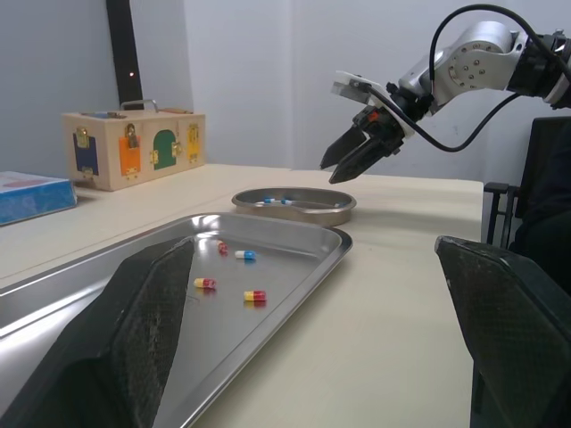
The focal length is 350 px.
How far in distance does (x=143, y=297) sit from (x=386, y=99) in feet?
1.273

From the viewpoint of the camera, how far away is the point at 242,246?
1.271ft

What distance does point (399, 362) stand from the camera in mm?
206

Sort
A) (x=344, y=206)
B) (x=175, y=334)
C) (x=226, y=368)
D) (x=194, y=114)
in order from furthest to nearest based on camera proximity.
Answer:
(x=194, y=114)
(x=344, y=206)
(x=226, y=368)
(x=175, y=334)

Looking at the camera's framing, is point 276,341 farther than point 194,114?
No

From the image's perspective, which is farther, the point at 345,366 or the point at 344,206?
the point at 344,206

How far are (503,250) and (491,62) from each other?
364 millimetres

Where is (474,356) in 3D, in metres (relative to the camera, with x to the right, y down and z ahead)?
(0.045, 0.034, 0.084)

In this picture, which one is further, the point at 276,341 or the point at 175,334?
the point at 276,341

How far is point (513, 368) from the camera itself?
69 millimetres

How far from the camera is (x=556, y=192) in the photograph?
0.824m

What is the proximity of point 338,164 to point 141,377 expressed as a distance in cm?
41.3

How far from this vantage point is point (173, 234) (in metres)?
0.394

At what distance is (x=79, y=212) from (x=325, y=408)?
1.684 ft

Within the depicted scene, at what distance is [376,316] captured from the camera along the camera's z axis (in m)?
0.252

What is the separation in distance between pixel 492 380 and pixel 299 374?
0.138 meters

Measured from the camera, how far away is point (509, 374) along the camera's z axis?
2.77 inches

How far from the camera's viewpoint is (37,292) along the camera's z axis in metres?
0.274

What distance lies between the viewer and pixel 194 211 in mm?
521

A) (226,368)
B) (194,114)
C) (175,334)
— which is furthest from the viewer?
(194,114)

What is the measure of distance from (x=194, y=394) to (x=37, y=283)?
0.195 m

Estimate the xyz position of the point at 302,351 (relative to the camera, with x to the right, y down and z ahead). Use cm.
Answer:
(0.9, 8.5, 21.8)

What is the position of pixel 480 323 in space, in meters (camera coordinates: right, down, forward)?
(0.044, 0.025, 0.080)
